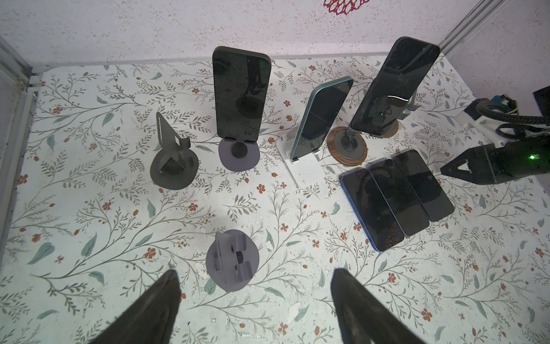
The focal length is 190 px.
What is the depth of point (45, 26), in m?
0.367
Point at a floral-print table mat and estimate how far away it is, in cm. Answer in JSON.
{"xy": [89, 214], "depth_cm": 31.1}
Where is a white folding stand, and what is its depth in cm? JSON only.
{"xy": [304, 166], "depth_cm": 39.4}
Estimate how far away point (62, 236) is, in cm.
29.5
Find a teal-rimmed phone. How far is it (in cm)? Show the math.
Location: (321, 119)
Edges: (295, 160), (337, 79)
Span in pixels = sqrt((337 - 295)**2 + (160 - 79)**2) = 91 px
True span ~ 15.0 cm
Depth = focal length * true span / span in pixels = 190 * 15.0 / 91 = 31.3 cm
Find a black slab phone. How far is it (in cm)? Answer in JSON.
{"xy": [241, 95], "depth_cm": 26.5}
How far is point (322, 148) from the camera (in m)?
0.428
